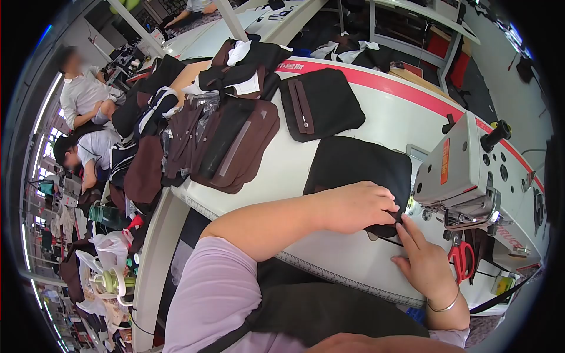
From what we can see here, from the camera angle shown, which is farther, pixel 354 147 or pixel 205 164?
pixel 205 164

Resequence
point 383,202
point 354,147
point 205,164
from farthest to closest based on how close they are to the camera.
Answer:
point 205,164 → point 354,147 → point 383,202

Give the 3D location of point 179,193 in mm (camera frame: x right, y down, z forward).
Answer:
(-286, 33, 451)

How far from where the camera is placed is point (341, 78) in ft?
1.308

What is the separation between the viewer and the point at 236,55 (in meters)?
0.431

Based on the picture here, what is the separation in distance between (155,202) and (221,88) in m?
0.376

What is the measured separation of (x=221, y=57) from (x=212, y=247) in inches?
21.61

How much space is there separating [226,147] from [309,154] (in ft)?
0.646

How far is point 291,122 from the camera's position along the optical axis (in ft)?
1.292

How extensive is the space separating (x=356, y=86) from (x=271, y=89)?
0.217 metres

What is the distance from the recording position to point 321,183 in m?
0.349

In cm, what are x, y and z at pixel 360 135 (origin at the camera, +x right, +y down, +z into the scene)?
(16.8, -9.7, 35.0)

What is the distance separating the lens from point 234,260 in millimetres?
255

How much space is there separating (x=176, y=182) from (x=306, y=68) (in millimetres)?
476

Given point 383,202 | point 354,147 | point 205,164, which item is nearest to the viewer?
point 383,202

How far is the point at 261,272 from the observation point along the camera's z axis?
448 millimetres

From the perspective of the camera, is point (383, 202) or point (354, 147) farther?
point (354, 147)

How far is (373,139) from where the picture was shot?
33.6cm

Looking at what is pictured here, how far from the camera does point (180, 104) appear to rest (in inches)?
21.91

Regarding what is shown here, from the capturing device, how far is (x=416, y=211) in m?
0.281

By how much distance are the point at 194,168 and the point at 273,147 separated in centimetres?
20.8

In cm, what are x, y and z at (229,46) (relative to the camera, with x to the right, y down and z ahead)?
(-16.4, -42.3, 43.5)
